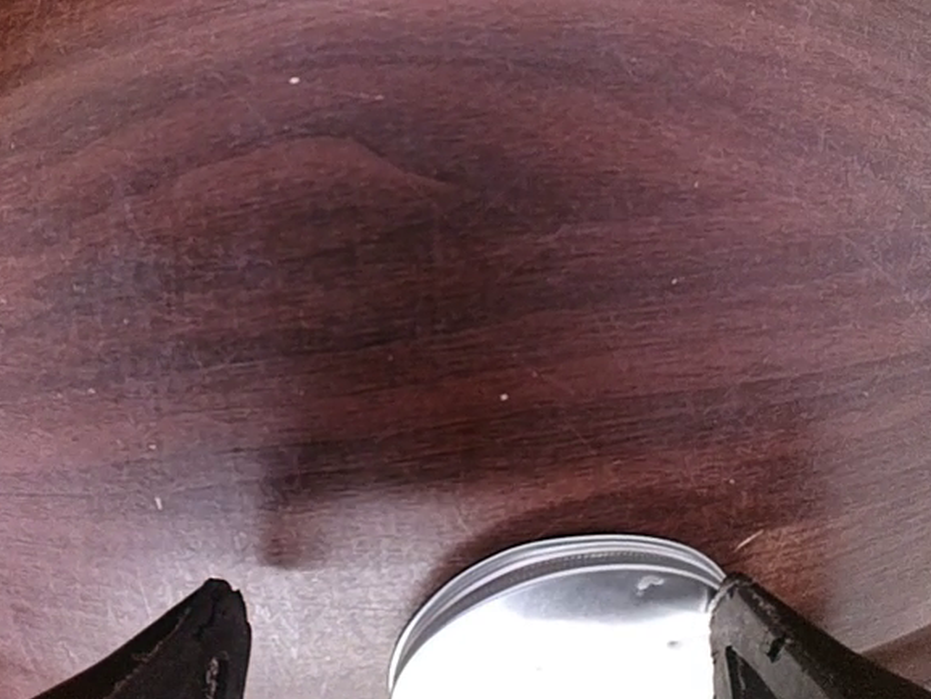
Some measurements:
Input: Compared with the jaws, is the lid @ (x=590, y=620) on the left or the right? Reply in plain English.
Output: The side of the gripper that the lid @ (x=590, y=620) is on is the right.
